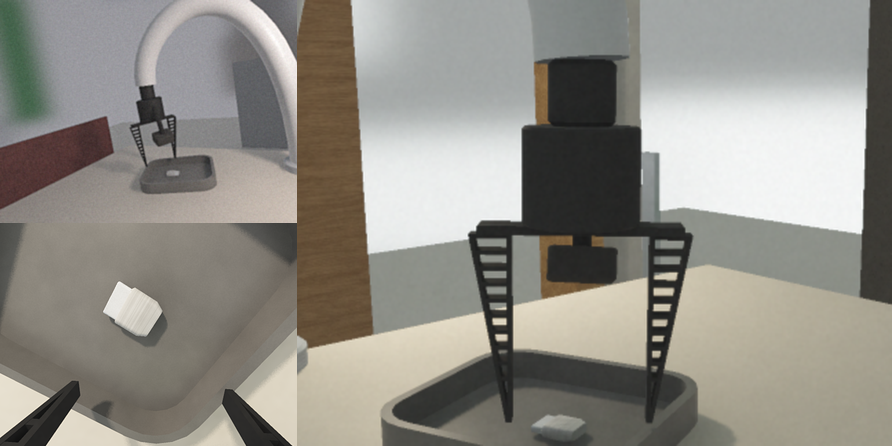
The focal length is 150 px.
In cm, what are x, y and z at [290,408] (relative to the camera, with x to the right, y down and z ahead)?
(11.8, 6.2, 12.3)

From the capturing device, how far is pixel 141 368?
11.9cm

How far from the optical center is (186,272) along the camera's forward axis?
0.314 ft

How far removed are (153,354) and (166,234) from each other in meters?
0.079

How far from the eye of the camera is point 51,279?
104mm

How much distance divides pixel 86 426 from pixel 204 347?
13.6cm

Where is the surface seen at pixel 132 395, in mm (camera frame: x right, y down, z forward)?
(-14, 52, 128)

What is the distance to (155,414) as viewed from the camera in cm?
12.7

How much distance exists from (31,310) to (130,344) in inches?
3.06

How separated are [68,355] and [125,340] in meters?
0.049

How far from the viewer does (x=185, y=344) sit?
0.110 metres

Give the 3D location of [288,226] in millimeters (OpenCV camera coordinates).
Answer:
(78, -60, 84)

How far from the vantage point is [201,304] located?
0.101 m

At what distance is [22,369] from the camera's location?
0.105 meters

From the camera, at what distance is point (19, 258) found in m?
0.101

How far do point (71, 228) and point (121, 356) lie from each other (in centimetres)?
9.0

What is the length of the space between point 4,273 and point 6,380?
0.096 m

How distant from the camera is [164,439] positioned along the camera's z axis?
0.109 meters
